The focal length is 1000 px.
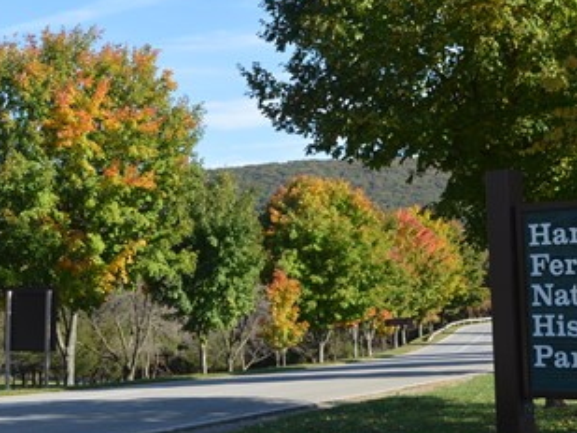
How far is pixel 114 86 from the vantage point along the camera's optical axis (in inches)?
1404

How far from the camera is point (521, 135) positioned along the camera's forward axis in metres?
15.7

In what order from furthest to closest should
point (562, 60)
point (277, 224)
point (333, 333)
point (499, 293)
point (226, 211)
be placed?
point (333, 333) → point (277, 224) → point (226, 211) → point (562, 60) → point (499, 293)

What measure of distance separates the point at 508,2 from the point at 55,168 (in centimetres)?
2154

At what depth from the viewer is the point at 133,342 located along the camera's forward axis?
159ft

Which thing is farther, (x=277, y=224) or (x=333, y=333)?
(x=333, y=333)

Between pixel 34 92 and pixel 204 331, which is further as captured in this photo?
pixel 204 331

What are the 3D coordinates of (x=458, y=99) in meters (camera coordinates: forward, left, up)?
(16.05, -2.73, 1.88)

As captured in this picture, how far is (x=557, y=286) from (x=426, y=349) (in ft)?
186

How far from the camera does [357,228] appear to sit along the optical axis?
62.6 metres

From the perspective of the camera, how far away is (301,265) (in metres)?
57.9

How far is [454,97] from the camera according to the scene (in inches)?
632

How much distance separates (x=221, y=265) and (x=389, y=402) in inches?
1081

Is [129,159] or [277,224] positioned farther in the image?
[277,224]

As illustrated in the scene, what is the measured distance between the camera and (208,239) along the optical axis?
44775 mm

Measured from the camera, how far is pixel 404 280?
75.2 meters

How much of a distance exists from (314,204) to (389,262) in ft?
38.0

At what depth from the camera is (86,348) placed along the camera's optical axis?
53767 mm

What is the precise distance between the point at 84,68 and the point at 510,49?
74.1ft

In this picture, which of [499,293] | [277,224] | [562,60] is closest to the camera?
[499,293]

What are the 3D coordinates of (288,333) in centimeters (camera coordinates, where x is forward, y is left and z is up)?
(5516, 0, -641)

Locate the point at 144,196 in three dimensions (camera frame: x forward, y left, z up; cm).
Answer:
(3417, 492, 67)

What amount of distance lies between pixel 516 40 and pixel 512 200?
4.38 meters
